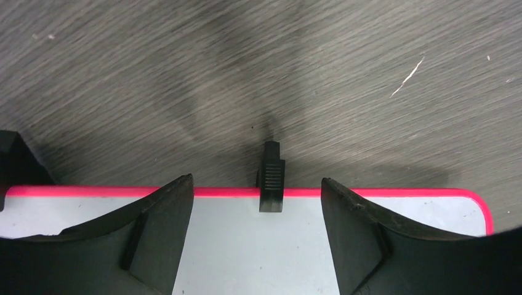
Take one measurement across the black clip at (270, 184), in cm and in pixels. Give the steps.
Physical size ≈ 4.2 cm
Edge pixels: (269, 212), (273, 140)
Apparent size = √((273 − 269)² + (212 − 140)²) = 72 px
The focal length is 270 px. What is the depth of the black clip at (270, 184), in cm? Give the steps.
Distance = focal length × physical size ÷ apparent size = 270 × 4.2 ÷ 72 = 15.8 cm
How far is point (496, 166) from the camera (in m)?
0.203
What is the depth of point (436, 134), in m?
0.175
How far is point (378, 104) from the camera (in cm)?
15.4
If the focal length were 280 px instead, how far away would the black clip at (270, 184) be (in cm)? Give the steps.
Distance = focal length × physical size ÷ apparent size = 280 × 4.2 ÷ 72 = 16.3 cm
